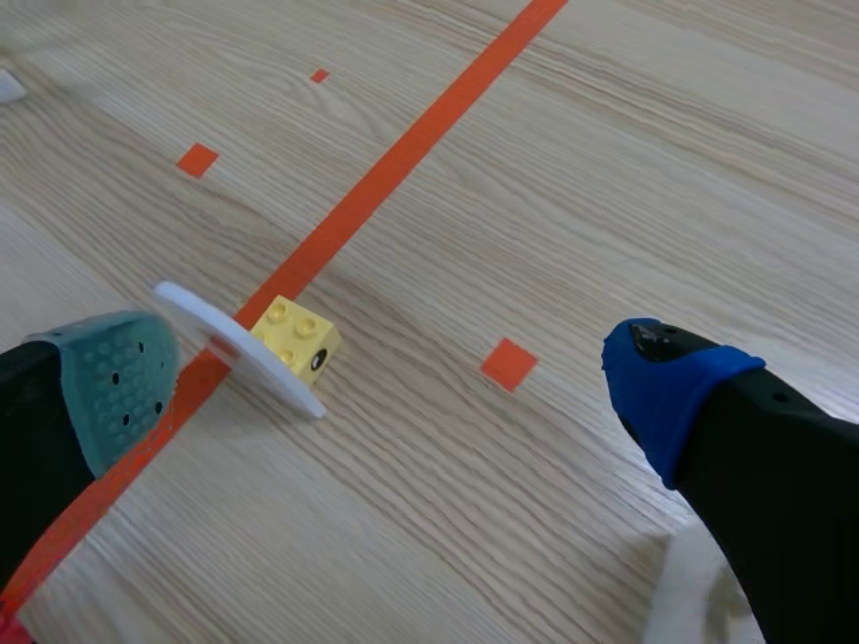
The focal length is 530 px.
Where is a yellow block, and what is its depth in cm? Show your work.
Pixel: (302, 338)
Endpoints: (266, 312), (328, 361)
Apparent span = √((328 - 266)² + (361 - 312)²) = 79 px
True span ≈ 3.6 cm
Distance = focal length × true span / apparent span = 530 × 3.6 / 79 = 24.2 cm
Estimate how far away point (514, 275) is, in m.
0.260
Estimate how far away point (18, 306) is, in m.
0.277
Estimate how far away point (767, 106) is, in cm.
28.8
